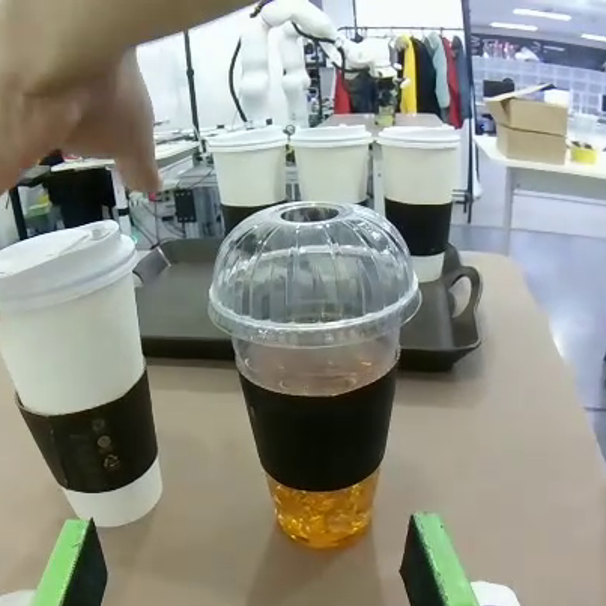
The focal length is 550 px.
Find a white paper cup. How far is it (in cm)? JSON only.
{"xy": [77, 378], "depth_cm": 25.6}
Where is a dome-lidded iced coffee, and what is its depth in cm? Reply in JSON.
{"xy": [316, 378], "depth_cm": 21.8}
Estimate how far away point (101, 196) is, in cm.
289.5
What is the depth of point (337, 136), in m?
0.522
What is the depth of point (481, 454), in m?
0.345
